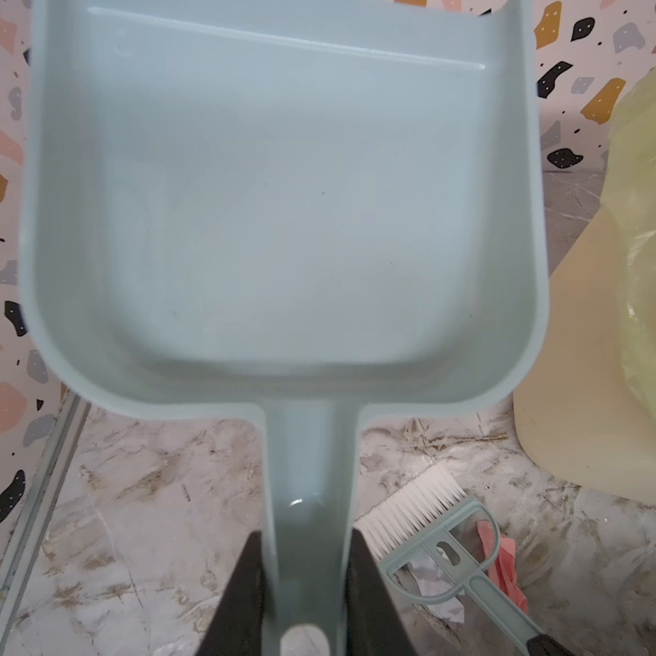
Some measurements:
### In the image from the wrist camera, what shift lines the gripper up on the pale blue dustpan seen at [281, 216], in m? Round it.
You'd go 0.00 meters left and 0.07 meters up.

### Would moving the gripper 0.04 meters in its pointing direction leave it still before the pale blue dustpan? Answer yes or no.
yes

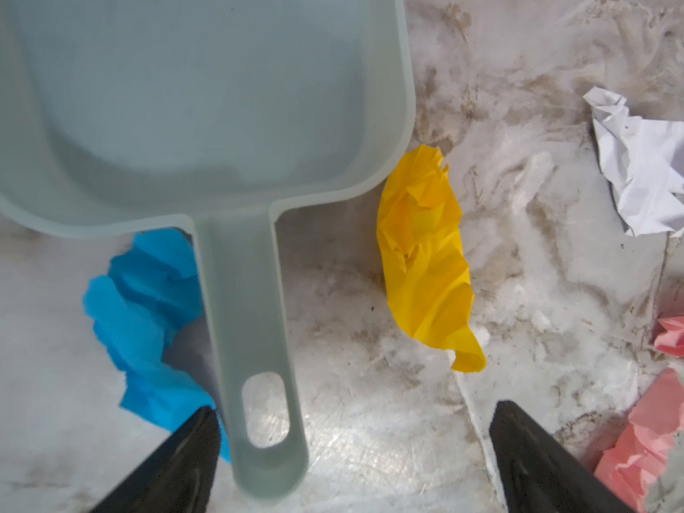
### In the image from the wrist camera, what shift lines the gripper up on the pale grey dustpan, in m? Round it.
You'd go 0.06 meters left and 0.08 meters up.

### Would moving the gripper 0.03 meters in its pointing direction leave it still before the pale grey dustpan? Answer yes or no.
yes

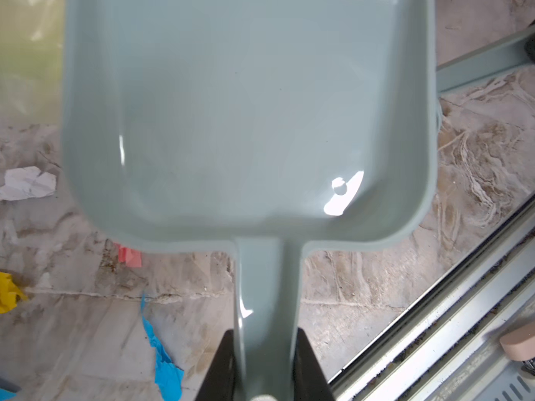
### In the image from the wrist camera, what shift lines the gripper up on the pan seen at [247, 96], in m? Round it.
You'd go 0.00 meters left and 0.08 meters up.

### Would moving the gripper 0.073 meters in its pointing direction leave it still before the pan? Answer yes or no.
no

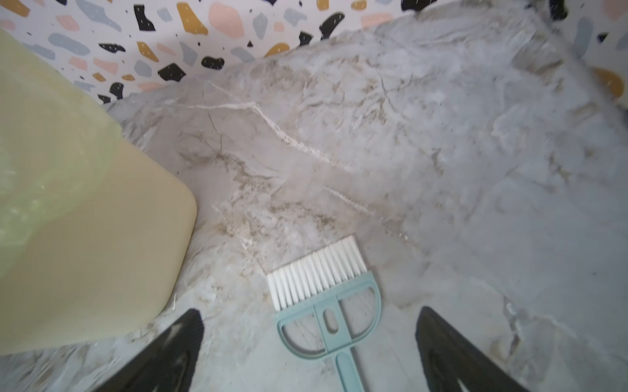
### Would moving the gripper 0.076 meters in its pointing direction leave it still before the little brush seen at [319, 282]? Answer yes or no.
yes

